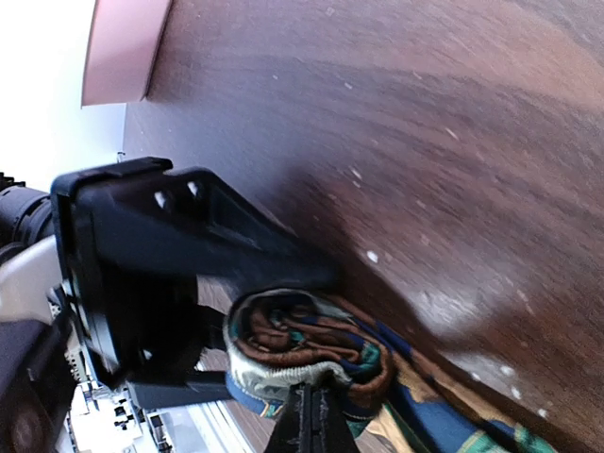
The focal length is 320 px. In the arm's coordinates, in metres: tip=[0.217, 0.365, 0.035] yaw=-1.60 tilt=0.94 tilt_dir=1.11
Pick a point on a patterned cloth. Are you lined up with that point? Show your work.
Patterned cloth: pixel (288, 337)
Spot straight below the gripper: (365, 370)
Offset right in the picture ≈ -0.007 m
Offset up in the picture ≈ 0.020 m
Picture right, in the arm's axes = (cos(yaw), sin(yaw)) = (cos(-1.60), sin(-1.60)) = (-0.029, -1.000)
Picture up, in the arm's axes = (-sin(yaw), cos(yaw)) = (1.000, -0.029)
Move = offset right * picture right + offset up * picture up = -0.007 * (-0.029, -1.000) + 0.020 * (1.000, -0.029) = (0.020, 0.006) m
Target = tip + move = (0.217, 0.365) + (0.020, 0.006) = (0.237, 0.371) m
Distance to move = sqrt(0.020^2 + 0.006^2) = 0.021 m
Lined up (within 0.02 m)? 0.021 >= 0.02, so no
